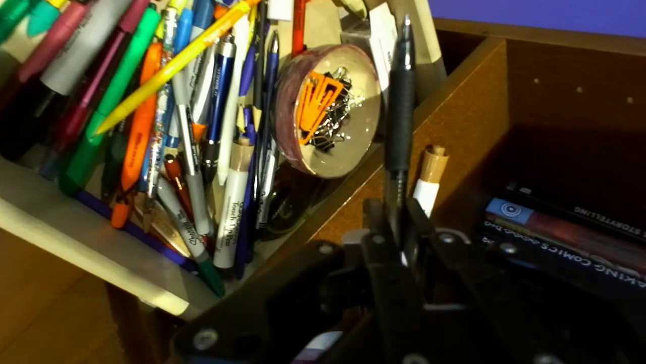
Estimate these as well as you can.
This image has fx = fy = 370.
So which is further, the round bowl at (290, 119) or the black pen at (400, 117)? Answer in a sentence.

It would be the round bowl.

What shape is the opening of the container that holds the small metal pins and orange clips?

The opening of the container is round.

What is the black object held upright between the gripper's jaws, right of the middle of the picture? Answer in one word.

Pen

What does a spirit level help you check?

Whether a surface is level

How far does pixel (438, 28) lie from the point of view of this shot? Measure in centimeters. Tell me briefly.

About 32.4 cm from the camera.

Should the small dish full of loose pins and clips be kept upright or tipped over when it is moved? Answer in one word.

Upright

Looking at this photo, what's the depth of pixel (47, 189)? Measure in centimeters. Answer in a sentence.

Its depth is about 23.3 cm.

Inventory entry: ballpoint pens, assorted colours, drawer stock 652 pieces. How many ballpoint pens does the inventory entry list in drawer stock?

The entry lists 652 pieces.

Let me know the depth of pixel (383, 330). Measure in centimeters. Answer in a sentence.

The depth is 7.8 cm.

